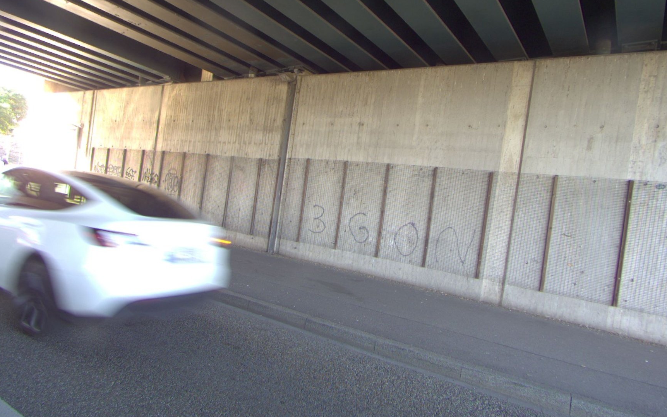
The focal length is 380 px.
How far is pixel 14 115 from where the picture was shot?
225 feet

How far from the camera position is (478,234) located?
7.47 meters

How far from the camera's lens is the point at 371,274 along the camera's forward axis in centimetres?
848

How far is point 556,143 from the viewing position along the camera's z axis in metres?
6.95

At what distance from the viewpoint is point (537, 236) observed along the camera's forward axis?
274 inches

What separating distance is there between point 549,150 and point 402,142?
2764 mm

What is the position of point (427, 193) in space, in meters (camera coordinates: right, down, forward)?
(1.97, -0.30, 8.02)

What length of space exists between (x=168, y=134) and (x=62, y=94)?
24.6ft

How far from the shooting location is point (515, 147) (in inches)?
288

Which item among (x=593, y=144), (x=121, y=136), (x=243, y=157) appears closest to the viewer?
(x=593, y=144)

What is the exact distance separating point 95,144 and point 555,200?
1526cm

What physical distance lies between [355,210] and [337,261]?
1231 millimetres

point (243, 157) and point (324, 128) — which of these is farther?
point (243, 157)

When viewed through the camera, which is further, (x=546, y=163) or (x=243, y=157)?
(x=243, y=157)

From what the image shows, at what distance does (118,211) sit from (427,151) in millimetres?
6149

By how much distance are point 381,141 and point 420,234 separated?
7.16ft

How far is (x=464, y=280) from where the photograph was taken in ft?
24.7

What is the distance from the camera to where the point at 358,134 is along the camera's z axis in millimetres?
8894

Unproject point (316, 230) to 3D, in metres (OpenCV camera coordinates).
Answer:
(-0.42, 0.53, 9.27)

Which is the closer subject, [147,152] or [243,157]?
[243,157]

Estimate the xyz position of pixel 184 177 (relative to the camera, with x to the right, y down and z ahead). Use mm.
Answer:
(-4629, -937, 11758)

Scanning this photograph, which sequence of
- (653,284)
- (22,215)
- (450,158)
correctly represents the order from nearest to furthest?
(22,215)
(653,284)
(450,158)

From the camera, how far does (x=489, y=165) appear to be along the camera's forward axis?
293 inches
